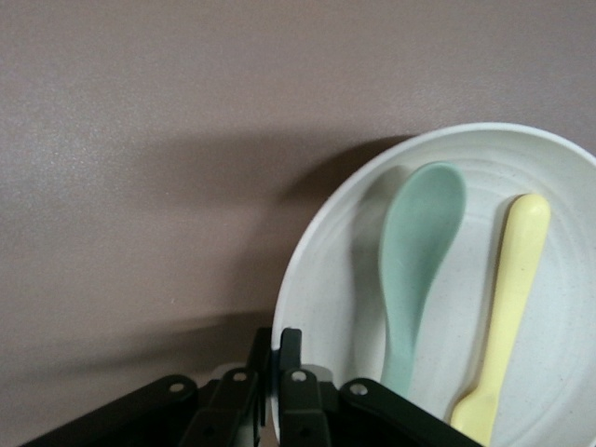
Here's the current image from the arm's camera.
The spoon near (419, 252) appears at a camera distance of 16 centimetres.
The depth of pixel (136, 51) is 14 centimetres.
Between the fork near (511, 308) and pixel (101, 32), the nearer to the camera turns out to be pixel (101, 32).
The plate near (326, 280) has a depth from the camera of 16 centimetres.
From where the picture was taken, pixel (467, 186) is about 17 centimetres away.
